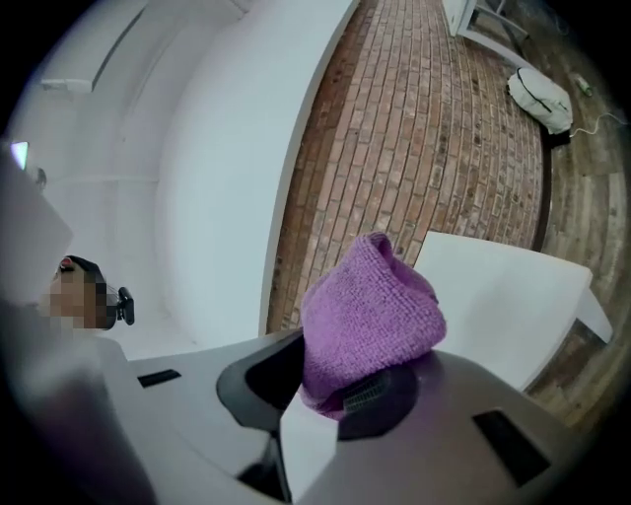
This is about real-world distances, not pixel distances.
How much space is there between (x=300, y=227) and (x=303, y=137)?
48.6cm

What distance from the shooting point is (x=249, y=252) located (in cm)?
73.1

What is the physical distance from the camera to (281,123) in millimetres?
536

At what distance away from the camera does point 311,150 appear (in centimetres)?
66.4

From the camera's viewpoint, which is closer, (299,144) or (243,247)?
(299,144)

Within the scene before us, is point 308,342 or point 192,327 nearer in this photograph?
point 308,342

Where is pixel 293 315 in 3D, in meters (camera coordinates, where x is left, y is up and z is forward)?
(0.167, -0.386, 0.911)

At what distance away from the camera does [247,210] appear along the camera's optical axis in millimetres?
683

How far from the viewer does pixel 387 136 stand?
21.20 inches

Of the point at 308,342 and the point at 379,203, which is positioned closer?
the point at 308,342

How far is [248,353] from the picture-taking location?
6.2 cm

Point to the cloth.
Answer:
(371, 316)

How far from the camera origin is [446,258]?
1.257ft

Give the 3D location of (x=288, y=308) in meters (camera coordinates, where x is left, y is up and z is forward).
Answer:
(0.198, -0.340, 0.913)

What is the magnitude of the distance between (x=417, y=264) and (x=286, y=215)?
0.696 meters

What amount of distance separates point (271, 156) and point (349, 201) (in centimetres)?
41.8

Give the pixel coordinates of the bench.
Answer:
[502, 295]

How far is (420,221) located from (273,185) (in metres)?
0.673

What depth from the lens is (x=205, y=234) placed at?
33.00 inches
